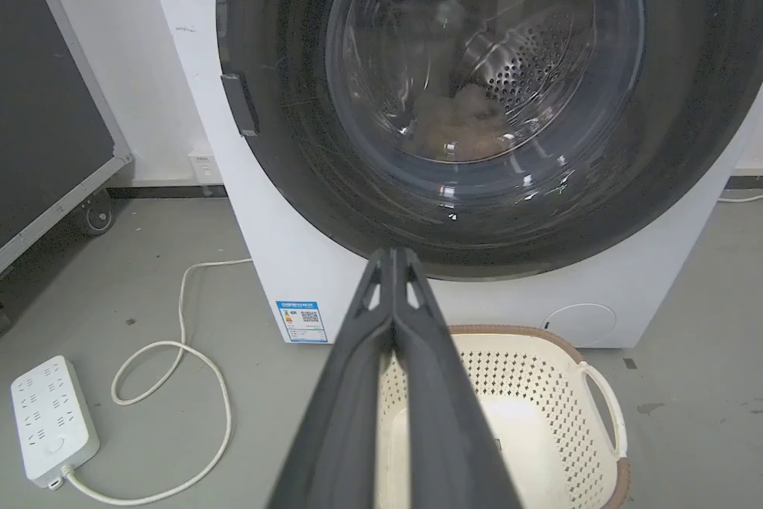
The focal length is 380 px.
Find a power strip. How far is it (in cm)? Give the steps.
Position in the image: (54, 427)
Opposite edges: (18, 435), (88, 411)
Size in pixels = √((88 − 18)² + (435 − 411)²) = 74 px
Physical size ≈ 11.2 cm
Distance from the camera = focal length × physical size / size in pixels = 380 × 11.2 / 74 = 57.5 cm
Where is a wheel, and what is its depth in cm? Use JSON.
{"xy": [92, 217], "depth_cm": 102.5}
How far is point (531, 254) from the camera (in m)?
0.447
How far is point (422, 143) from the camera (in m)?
0.453
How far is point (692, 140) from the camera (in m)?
0.349
